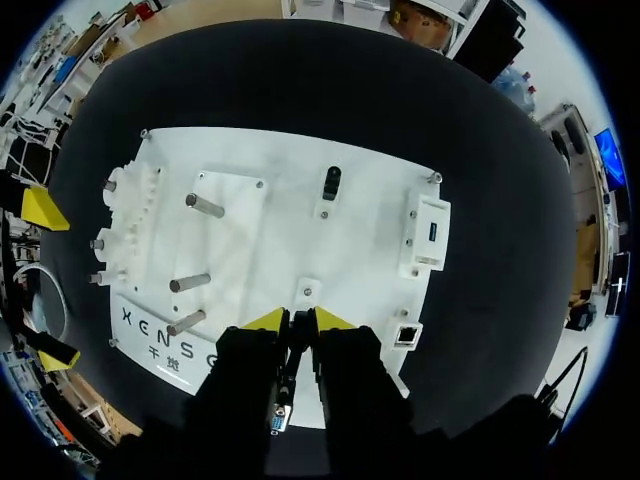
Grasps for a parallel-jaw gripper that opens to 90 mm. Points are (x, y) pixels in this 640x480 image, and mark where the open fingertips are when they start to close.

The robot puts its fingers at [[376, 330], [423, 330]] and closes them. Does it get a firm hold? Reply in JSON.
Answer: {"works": true}

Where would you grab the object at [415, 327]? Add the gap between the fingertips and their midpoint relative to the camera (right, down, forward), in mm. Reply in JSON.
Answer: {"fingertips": [[376, 356], [423, 307]], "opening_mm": 52, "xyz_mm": [69, 75, 137]}

